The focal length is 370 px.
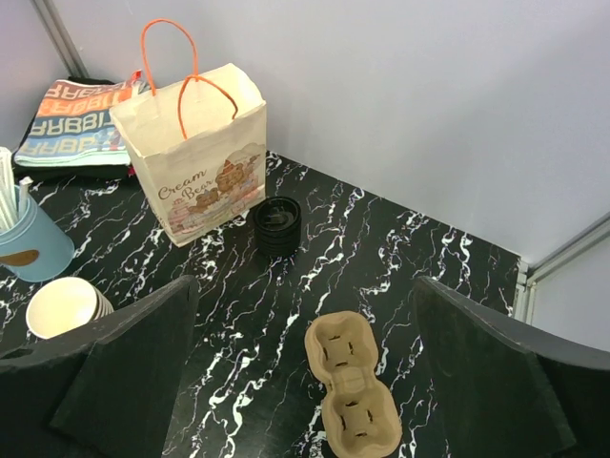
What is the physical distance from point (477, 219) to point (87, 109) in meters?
0.897

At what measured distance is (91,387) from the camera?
0.076 meters

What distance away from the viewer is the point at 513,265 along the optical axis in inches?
31.05

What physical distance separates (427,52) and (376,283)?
0.416m

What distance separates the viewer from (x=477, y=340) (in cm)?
9.3

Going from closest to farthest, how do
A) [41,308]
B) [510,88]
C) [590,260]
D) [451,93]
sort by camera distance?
1. [41,308]
2. [510,88]
3. [451,93]
4. [590,260]

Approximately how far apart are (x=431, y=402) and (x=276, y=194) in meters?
0.506

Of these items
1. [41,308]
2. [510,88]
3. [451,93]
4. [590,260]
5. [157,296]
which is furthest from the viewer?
[590,260]

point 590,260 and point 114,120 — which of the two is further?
point 590,260

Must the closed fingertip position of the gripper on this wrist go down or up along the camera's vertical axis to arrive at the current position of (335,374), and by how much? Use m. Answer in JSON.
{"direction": "down", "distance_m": 0.195}

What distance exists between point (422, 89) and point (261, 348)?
51.6 cm

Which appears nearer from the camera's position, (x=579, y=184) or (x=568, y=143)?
(x=568, y=143)

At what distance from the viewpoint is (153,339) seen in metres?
0.106

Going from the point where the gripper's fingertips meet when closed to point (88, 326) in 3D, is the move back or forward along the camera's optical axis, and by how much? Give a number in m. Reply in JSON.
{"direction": "back", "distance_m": 0.059}

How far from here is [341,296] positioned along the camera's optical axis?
718 mm

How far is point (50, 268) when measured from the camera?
0.666 meters

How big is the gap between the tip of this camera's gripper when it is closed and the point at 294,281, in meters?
0.582

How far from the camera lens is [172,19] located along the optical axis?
70.2cm

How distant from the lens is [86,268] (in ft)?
2.291

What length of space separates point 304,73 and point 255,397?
0.569 m

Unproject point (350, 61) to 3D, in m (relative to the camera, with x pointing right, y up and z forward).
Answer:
(0.069, 0.287, 0.622)

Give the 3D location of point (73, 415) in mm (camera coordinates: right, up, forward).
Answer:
(-45, -35, 70)

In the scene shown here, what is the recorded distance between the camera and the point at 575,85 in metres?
0.508

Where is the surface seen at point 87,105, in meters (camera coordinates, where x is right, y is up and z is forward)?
(-0.507, 0.292, 0.846)

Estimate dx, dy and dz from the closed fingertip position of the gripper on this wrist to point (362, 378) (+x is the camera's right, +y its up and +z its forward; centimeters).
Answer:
(8.4, -20.2, 42.0)

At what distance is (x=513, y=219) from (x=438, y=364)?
0.725m

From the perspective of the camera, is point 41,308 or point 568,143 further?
point 568,143
